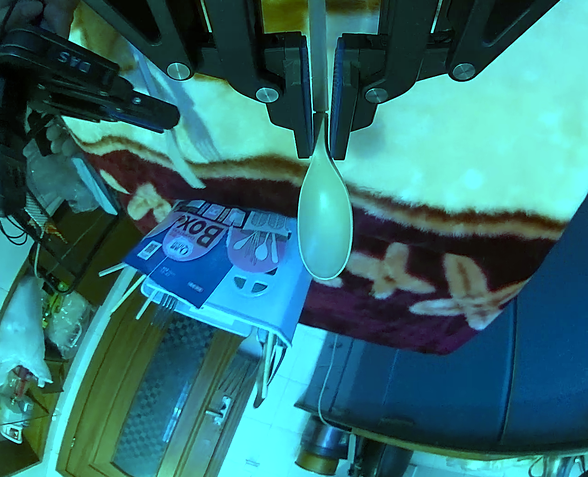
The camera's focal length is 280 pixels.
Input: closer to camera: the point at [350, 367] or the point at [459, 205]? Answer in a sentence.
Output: The closer one is the point at [459, 205].
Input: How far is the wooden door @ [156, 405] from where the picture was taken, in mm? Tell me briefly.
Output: 1183 millimetres from the camera.
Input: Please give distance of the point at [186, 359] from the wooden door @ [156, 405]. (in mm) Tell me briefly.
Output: Best guess: 330 millimetres.
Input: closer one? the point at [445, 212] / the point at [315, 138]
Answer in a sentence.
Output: That's the point at [315, 138].
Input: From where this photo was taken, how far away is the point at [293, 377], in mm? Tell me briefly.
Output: 1467 millimetres or so.
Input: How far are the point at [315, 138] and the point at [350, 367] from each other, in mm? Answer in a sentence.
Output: My estimate is 1206 millimetres.
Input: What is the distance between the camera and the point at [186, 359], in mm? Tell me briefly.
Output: 1352 millimetres from the camera.
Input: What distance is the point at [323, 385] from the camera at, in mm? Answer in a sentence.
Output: I'd say 1271 millimetres.
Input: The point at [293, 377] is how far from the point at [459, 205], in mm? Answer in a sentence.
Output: That's roughly 1530 millimetres.
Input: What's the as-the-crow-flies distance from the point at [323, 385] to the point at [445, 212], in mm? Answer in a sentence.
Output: The distance is about 1320 millimetres.
